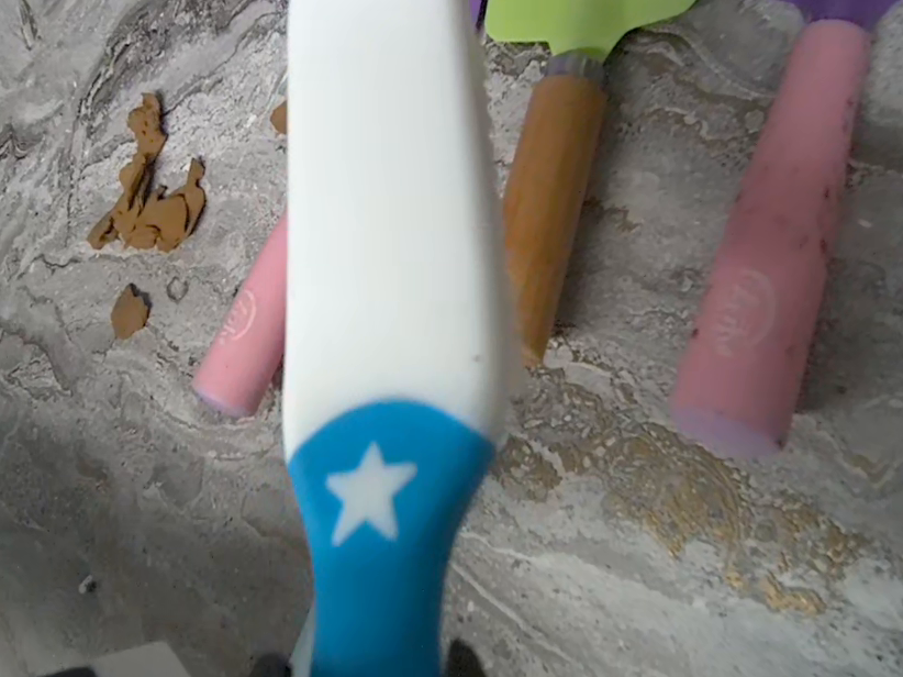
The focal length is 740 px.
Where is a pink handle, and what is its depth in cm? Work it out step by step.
Location: (747, 354)
Edge pixels: (719, 454), (833, 19)
Span in the image = √((833 - 719)² + (454 - 19)²) = 450 px
Actual span ≈ 10.6 cm
Depth = focal length × actual span / span in the image = 740 × 10.6 / 450 = 17.4 cm
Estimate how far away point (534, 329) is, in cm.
20.7
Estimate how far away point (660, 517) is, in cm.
20.1
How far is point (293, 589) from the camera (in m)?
0.268
